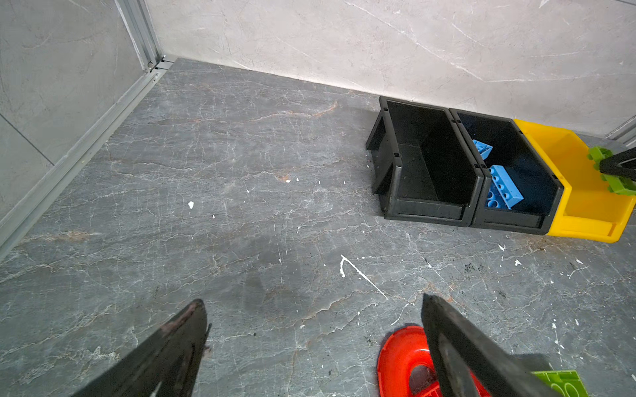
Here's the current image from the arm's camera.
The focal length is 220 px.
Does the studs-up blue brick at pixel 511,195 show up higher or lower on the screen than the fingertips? Higher
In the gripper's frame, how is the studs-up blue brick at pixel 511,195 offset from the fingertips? Right 30.1 cm, down 7.5 cm, forward 23.6 cm
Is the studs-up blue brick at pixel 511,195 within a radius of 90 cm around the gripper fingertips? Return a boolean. True
